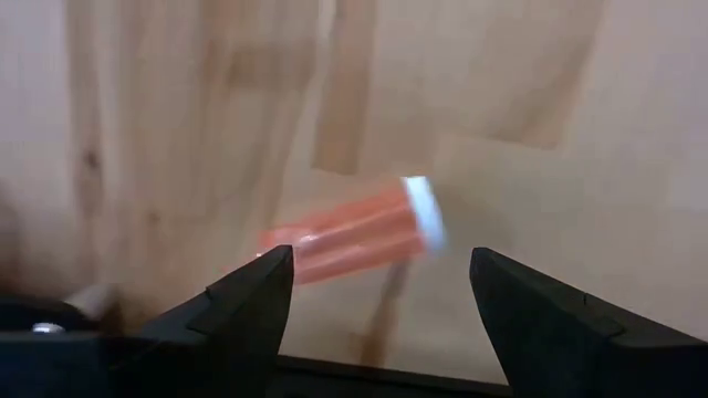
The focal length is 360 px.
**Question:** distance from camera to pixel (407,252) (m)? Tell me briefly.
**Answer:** That's 0.149 metres.

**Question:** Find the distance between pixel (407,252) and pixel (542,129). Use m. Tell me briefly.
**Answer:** Straight line: 0.073 metres.

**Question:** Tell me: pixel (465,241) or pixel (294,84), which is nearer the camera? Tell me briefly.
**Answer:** Pixel (294,84) is closer.

